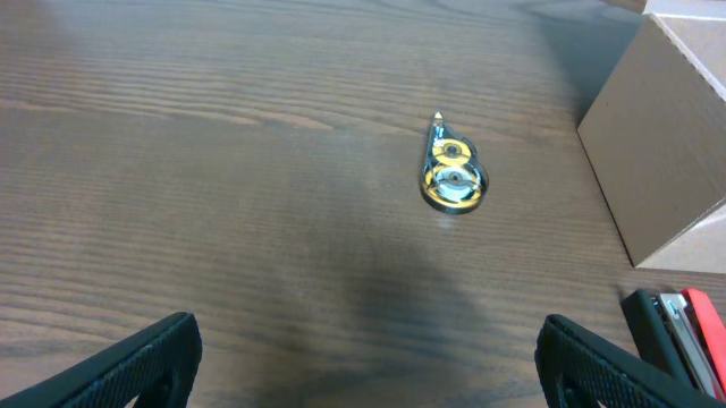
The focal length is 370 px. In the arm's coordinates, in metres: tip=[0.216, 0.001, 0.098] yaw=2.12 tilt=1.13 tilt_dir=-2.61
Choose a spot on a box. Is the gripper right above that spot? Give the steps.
Box: at (651, 129)
Going straight down, the gripper lands: below the picture
Offset right in the picture ≈ 0.180 m
Offset up in the picture ≈ 0.147 m
Picture right, in the arm's axes = (cos(yaw), sin(yaw)) = (cos(2.12), sin(2.12)) = (-0.522, 0.853)
Picture up, in the arm's axes = (-sin(yaw), cos(yaw)) = (-0.853, -0.522)
Move = offset right × picture right + offset up × picture up = 0.180 × (-0.522, 0.853) + 0.147 × (-0.853, -0.522) = (-0.219, 0.077) m
Target = tip + move = (0.216, 0.001) + (-0.219, 0.077) = (-0.003, 0.078) m
Length of the move = √((-0.219)² + 0.077²) = 0.232 m
Lined up (within 0.02 m)? 0.232 ≥ 0.02, so no
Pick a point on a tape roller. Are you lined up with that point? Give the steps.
Tape roller: at (455, 179)
Going straight down, the gripper lands: below the picture
Offset right in the picture ≈ 0.066 m
Offset up in the picture ≈ 0.142 m
Picture right, in the arm's axes = (cos(yaw), sin(yaw)) = (cos(2.12), sin(2.12)) = (-0.522, 0.853)
Picture up, in the arm's axes = (-sin(yaw), cos(yaw)) = (-0.853, -0.522)
Move = offset right × picture right + offset up × picture up = 0.066 × (-0.522, 0.853) + 0.142 × (-0.853, -0.522) = (-0.156, -0.018) m
Target = tip + move = (0.216, 0.001) + (-0.156, -0.018) = (0.060, -0.017) m
Length of the move = √((-0.156)² + (-0.018)²) = 0.157 m
Lined up (within 0.02 m)? 0.157 ≥ 0.02, so no
